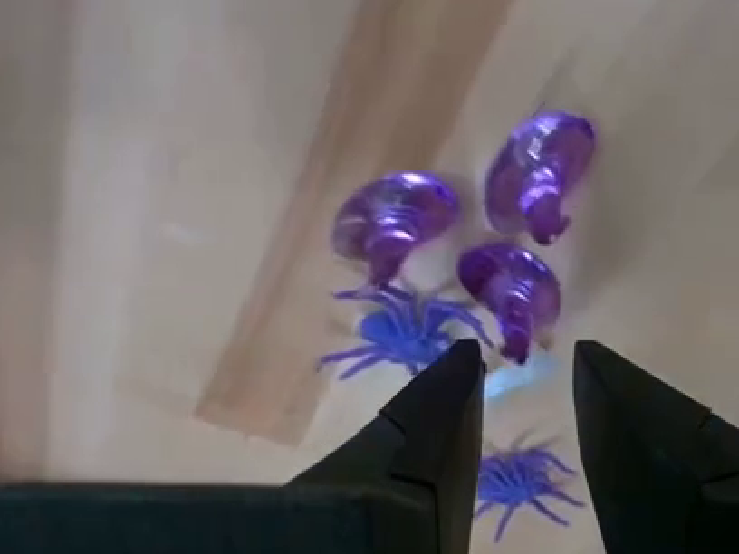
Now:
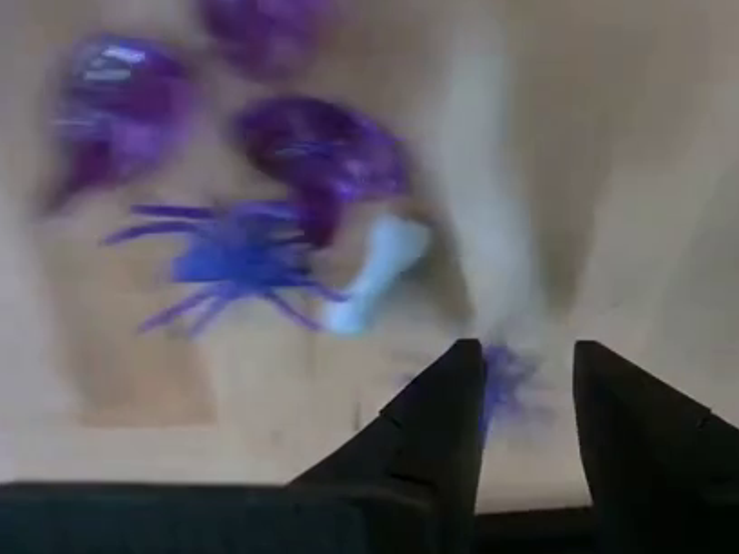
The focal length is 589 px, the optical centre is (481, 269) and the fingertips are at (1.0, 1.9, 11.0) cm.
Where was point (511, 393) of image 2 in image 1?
[538, 497]
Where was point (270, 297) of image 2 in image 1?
[410, 368]
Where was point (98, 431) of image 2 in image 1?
[199, 424]
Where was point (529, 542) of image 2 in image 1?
out of view
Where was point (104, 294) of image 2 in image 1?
[299, 326]
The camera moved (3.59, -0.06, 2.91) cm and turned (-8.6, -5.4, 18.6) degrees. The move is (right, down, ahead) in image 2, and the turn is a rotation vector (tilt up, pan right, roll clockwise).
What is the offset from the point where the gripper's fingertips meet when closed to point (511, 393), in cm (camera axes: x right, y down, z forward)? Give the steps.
In image 1: (538, 497)
Lens distortion: small
With the camera's turn undone = (538, 497) rotated by (8.6, 5.4, -18.6) degrees = (645, 367)
Parallax in x = 645 - 511 = 134 px
Pixels from centre = 645 - 481 = 164 px
Depth = (focal length * move right - pixels from centre * move ahead) / parallax = (589 * 3.59 - 164 * 2.91) / 134 = (2114.51 - 477.24) / 134 = 1637.27 / 134 = 12.2 cm
Right of the camera = (x - centre x) * depth / focal length = (511 - 481) * 12.2 / 589 = 0.6 cm
Down from the camera = (y - centre y) * depth / focal length = (393 - 269) * 12.2 / 589 = 2.6 cm
Offset = (right, down, depth) - fingertips = (0.6, 2.6, 12.2) - (1.0, 1.9, 11.0) = (-0.4, 0.7, 1.2) cm
Between the fingers? maybe
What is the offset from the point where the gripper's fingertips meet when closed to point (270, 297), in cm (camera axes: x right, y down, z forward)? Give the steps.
In image 1: (410, 368)
Lens distortion: small
With the camera's turn undone = (410, 368) rotated by (8.6, 5.4, -18.6) degrees = (486, 288)
Parallax in x = 486 - 270 = 216 px
Pixels from centre = 486 - 481 = 5 px
Depth = (focal length * move right - pixels from centre * move ahead) / parallax = (589 * 3.59 - 5 * 2.91) / 216 = (2114.51 - 14.55) / 216 = 2099.96 / 216 = 9.7 cm
Right of the camera = (x - centre x) * depth / focal length = (270 - 481) * 9.7 / 589 = -3.5 cm
Down from the camera = (y - centre y) * depth / focal length = (297 - 269) * 9.7 / 589 = 0.5 cm
Offset = (right, down, depth) - fingertips = (-3.5, 0.5, 9.7) - (1.0, 1.9, 11.0) = (-4.5, -1.4, -1.3) cm
Between the fingers? maybe
